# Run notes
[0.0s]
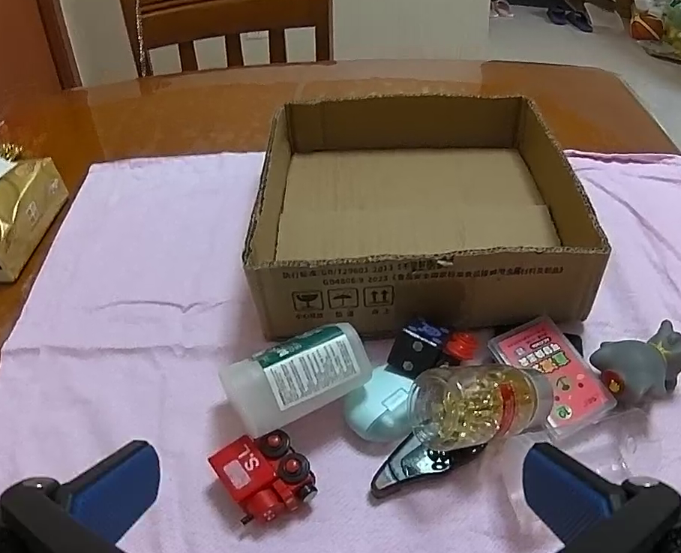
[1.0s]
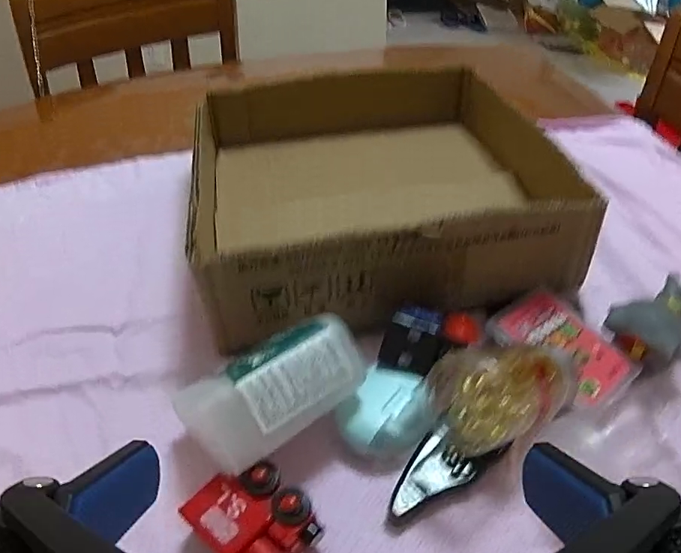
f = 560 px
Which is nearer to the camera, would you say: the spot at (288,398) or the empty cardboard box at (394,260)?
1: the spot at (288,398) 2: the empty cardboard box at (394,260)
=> 1
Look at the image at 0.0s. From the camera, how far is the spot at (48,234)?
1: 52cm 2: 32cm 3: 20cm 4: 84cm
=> 1
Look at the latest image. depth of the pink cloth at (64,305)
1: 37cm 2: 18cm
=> 1
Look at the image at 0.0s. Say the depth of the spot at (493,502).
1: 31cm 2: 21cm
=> 1
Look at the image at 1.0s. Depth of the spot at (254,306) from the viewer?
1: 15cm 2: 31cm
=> 2
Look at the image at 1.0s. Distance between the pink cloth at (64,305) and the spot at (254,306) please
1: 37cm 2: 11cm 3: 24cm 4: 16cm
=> 4
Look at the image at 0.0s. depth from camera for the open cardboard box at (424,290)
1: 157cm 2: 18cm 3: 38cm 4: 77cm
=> 3
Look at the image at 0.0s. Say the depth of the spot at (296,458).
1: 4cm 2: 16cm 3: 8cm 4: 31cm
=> 4
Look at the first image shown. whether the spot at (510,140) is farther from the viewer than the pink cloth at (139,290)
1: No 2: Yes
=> 2
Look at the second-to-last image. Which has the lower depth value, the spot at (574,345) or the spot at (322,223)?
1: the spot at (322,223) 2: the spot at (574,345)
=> 2
